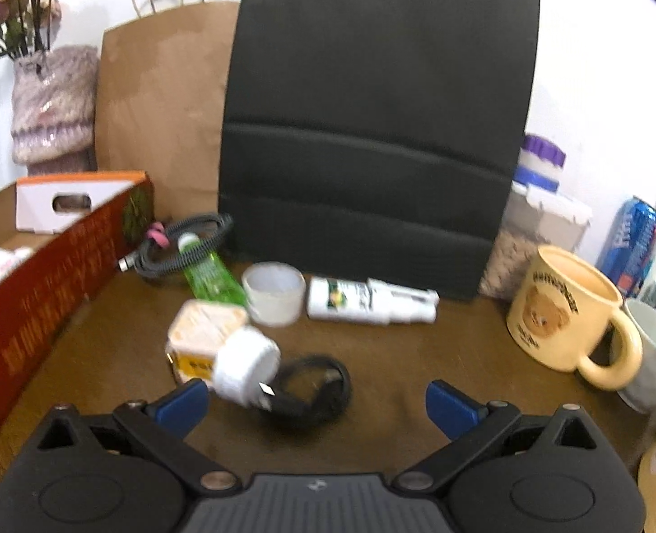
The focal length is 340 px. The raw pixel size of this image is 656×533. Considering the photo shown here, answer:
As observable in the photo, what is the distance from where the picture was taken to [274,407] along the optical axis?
15.8cm

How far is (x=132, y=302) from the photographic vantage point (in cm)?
23.9

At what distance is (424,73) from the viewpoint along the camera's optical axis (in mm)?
237

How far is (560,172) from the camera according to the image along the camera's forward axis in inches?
10.41

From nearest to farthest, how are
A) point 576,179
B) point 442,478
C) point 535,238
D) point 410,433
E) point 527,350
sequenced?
point 442,478
point 410,433
point 527,350
point 535,238
point 576,179

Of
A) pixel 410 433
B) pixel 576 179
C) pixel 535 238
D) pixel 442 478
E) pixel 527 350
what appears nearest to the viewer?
pixel 442 478

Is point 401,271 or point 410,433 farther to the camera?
point 401,271

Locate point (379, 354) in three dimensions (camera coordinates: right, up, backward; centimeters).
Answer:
(3.7, -6.2, -23.2)

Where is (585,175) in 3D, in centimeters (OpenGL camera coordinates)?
(34.9, 13.5, -34.7)

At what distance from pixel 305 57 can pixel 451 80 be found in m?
0.120

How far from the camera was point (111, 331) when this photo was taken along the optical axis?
8.08 inches

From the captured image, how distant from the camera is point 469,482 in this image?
0.053 meters

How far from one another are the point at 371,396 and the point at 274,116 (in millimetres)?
231

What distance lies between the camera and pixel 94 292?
9.31 inches

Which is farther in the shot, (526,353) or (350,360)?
(526,353)

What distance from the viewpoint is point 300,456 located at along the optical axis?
0.498ft

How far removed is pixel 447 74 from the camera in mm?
234

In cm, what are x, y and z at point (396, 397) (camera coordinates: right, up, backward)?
(4.3, -8.2, -19.7)

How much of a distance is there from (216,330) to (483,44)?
0.299 metres

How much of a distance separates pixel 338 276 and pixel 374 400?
0.144 metres

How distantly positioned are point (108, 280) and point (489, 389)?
32.9 cm

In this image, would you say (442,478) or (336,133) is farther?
(336,133)

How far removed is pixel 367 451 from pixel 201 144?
322mm
